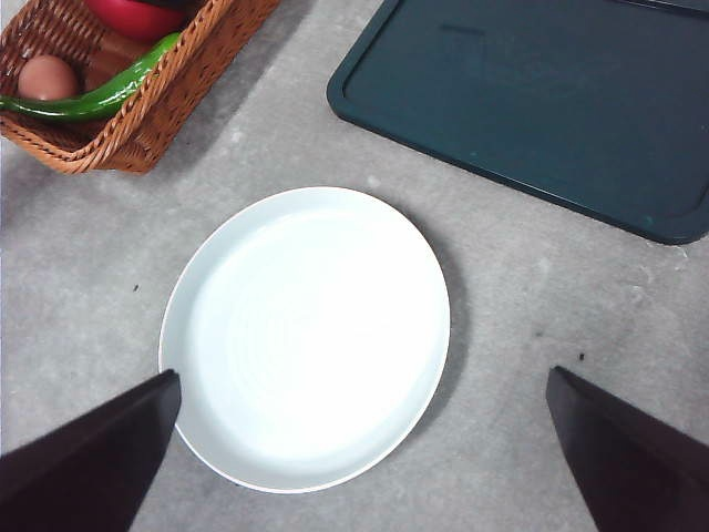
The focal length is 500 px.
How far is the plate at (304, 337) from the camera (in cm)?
31.3
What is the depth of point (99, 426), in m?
0.093
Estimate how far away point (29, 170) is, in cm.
44.7
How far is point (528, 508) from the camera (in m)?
0.251
